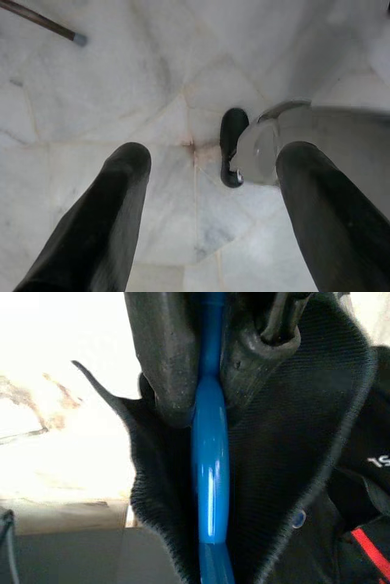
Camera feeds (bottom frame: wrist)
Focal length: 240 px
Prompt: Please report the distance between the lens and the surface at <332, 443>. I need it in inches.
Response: 3.3

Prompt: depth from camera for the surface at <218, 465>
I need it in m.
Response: 0.068

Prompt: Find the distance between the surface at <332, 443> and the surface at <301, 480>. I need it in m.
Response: 0.017

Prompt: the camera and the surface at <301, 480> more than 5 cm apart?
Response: Yes

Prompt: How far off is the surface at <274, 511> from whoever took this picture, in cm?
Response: 8.1

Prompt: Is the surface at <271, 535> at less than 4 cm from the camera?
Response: No

